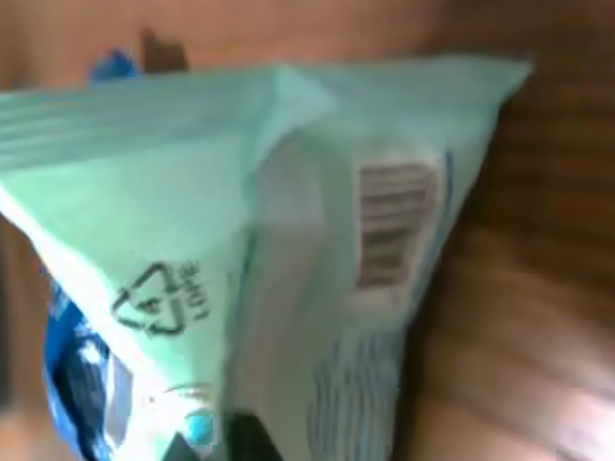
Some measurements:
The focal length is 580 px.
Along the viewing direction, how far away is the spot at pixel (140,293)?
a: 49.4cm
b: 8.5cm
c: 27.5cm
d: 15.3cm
b
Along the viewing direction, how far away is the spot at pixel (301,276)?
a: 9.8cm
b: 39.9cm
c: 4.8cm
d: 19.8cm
a
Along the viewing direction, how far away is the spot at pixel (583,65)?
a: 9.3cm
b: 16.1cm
a
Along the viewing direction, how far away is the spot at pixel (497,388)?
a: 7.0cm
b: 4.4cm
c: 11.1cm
c
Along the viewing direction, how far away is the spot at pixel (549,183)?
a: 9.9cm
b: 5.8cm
a
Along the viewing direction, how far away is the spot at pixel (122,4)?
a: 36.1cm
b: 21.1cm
b
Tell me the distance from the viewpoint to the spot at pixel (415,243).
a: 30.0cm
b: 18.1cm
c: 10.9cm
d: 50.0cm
c
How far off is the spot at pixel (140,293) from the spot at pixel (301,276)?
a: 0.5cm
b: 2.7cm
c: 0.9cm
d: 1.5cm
b
